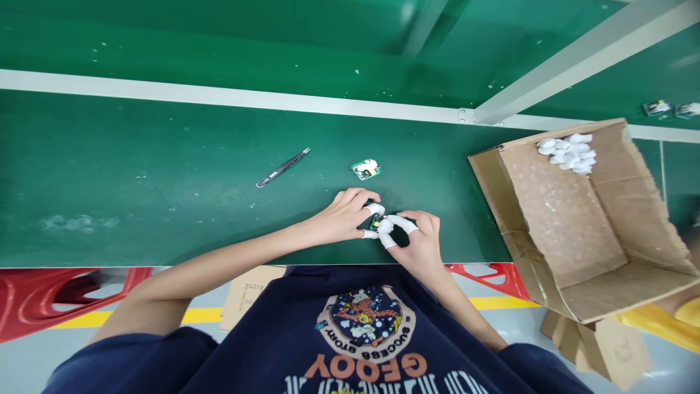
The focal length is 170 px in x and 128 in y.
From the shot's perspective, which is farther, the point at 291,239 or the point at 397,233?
the point at 397,233

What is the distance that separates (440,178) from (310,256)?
0.302 metres

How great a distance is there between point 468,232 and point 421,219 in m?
0.146

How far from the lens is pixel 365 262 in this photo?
0.305 m

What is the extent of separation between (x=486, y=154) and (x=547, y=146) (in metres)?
0.174

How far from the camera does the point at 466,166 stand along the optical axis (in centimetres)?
33.4

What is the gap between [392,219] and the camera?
283 mm

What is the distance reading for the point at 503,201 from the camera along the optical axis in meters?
0.296

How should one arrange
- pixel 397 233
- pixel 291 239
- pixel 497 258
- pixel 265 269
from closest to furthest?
pixel 291 239 → pixel 397 233 → pixel 497 258 → pixel 265 269

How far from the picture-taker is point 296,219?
0.295 meters

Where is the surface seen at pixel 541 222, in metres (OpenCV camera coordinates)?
(0.387, 0.066, 0.351)

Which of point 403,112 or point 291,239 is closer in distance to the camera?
point 291,239

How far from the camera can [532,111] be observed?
69.6cm

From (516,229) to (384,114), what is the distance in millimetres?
358

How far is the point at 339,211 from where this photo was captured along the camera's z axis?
0.846ft

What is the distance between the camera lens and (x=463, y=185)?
1.088 ft

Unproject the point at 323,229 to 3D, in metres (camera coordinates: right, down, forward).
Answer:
(-0.043, 0.060, 0.248)

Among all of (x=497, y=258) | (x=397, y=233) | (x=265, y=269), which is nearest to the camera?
(x=397, y=233)

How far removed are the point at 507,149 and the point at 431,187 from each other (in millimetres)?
192

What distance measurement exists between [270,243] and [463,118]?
0.459 metres

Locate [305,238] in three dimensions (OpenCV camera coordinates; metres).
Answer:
(-0.068, 0.077, 0.247)

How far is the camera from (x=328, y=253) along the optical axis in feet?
0.964
